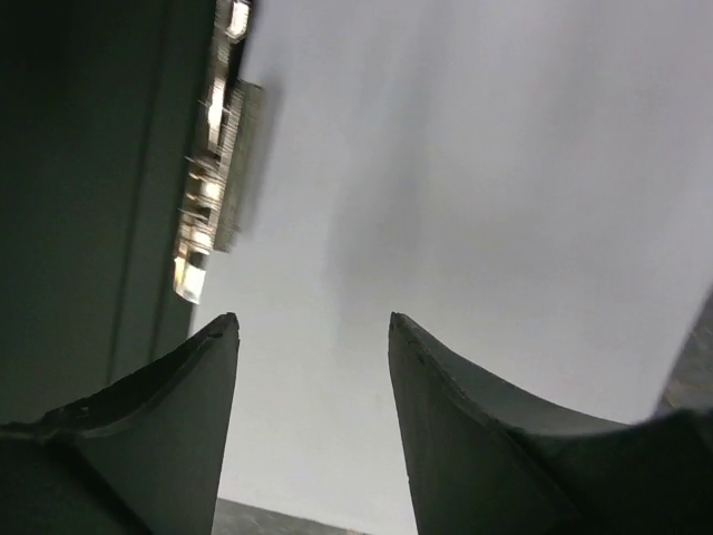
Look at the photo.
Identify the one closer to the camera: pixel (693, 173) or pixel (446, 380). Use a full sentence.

From the camera's viewpoint, the closer of pixel (693, 173) and pixel (446, 380) is pixel (446, 380).

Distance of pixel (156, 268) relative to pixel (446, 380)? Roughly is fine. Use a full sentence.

The distance separating pixel (446, 380) and pixel (156, 268) is roughly 18 cm.

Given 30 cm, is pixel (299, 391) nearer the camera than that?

yes

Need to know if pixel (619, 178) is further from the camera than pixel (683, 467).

yes

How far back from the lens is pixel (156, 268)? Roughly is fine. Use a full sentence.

From where the picture was taken, pixel (156, 268) is about 23 cm away.

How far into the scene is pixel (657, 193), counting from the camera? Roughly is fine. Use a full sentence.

Measured from the camera, pixel (657, 193) is 21 cm away.

